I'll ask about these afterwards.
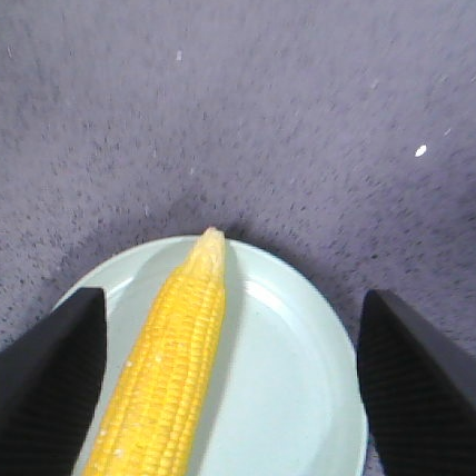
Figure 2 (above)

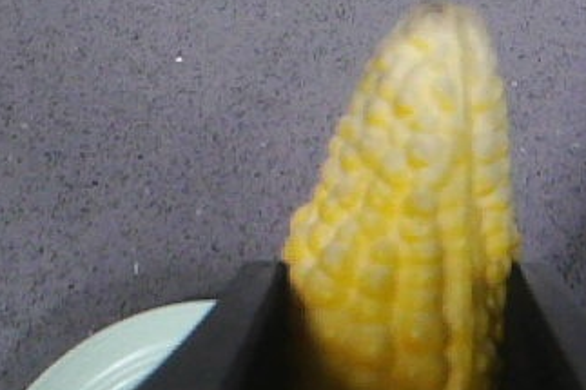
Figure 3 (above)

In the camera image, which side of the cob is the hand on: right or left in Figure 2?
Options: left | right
right

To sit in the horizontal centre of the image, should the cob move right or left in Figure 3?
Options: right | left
left

